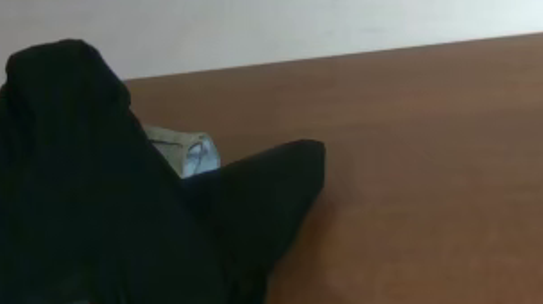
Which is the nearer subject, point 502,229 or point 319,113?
point 502,229

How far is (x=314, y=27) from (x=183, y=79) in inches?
6.05

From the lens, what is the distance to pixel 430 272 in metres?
0.334

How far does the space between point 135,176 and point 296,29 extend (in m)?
0.358

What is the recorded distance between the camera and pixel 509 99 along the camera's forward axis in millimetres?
471

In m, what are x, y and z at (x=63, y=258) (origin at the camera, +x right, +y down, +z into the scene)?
(-0.091, 0.048, 0.290)

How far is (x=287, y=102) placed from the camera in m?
0.559

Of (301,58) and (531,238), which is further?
(301,58)

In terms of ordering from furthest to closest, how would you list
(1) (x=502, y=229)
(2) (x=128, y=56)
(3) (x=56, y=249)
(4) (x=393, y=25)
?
(2) (x=128, y=56) → (4) (x=393, y=25) → (1) (x=502, y=229) → (3) (x=56, y=249)

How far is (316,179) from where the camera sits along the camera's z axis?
15.65 inches

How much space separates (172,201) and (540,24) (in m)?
0.447

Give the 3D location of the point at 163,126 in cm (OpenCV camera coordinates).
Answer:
(-9.7, -2.5, 57.7)

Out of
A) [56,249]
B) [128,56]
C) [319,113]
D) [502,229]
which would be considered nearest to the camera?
[56,249]

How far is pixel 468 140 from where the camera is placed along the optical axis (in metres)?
0.436

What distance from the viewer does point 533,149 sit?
0.406m

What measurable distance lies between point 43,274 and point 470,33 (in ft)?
1.522

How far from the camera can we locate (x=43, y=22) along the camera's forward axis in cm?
68.0

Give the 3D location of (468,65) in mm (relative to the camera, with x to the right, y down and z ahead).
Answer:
(191, -84, 540)

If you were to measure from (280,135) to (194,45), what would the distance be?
0.198 metres

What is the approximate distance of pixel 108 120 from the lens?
32.4cm

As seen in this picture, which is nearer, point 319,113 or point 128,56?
point 319,113

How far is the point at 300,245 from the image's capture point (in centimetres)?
38.5

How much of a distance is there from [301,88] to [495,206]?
10.33 inches
